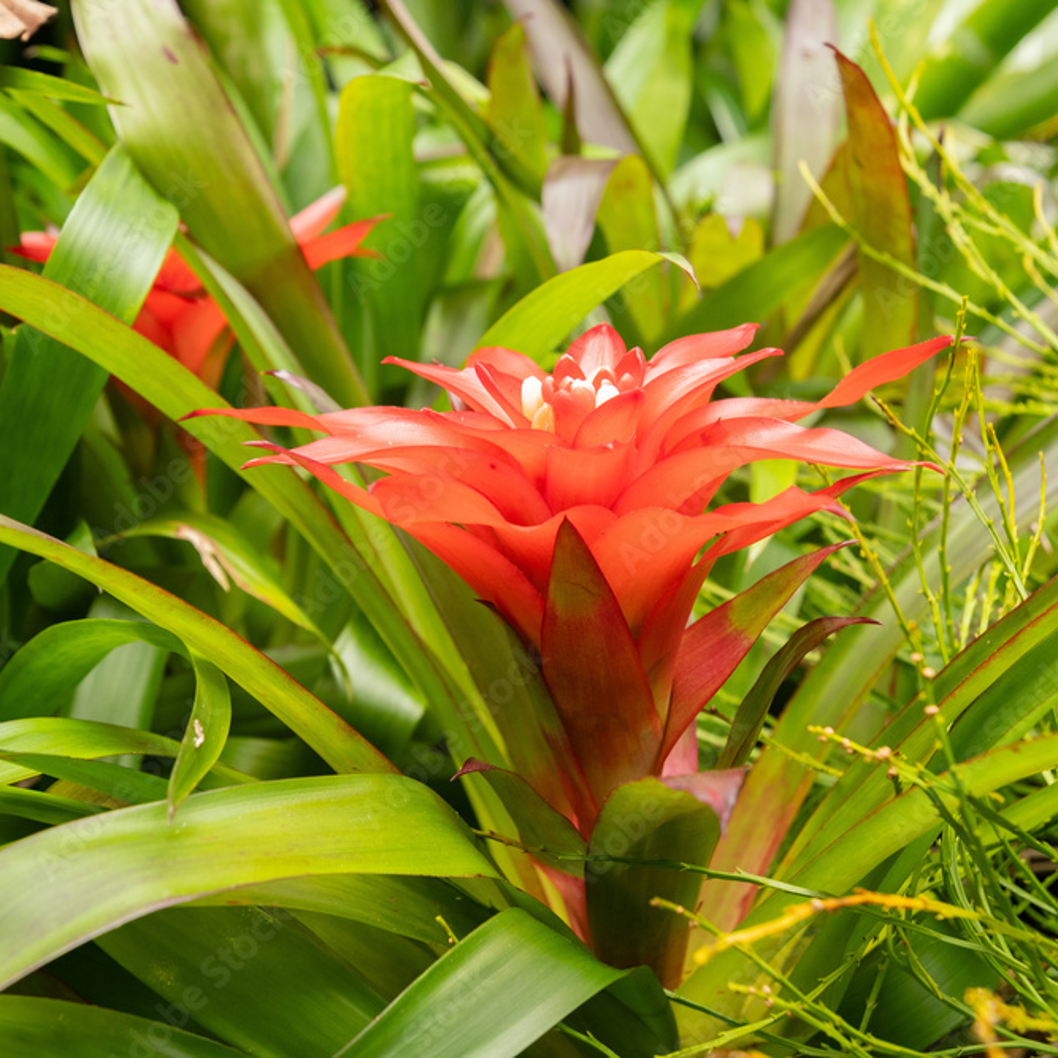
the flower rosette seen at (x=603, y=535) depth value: 271 millimeters
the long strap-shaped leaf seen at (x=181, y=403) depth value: 348 millimeters
